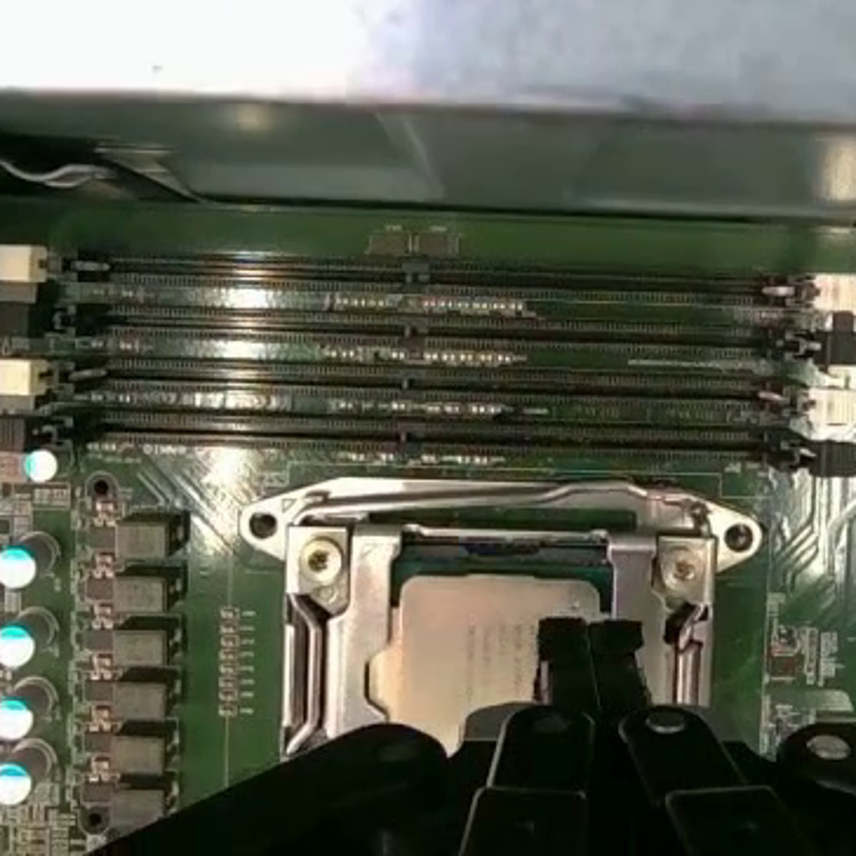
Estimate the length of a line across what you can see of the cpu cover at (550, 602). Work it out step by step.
True size ≈ 8.4 cm
Edges: (283, 618), (715, 593)
Size in the image = √((715 - 283)² + (618 - 593)²) = 433 px
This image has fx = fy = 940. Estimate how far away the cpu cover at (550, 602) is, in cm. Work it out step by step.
Distance from the camera = focal length × true size / size in the image = 940 × 8.4 / 433 = 18.2 cm
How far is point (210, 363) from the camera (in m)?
0.18
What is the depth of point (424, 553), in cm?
18.0
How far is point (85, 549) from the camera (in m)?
0.18
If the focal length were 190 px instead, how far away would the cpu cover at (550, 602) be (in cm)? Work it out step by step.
Distance from the camera = focal length × true size / size in the image = 190 × 8.4 / 433 = 3.7 cm
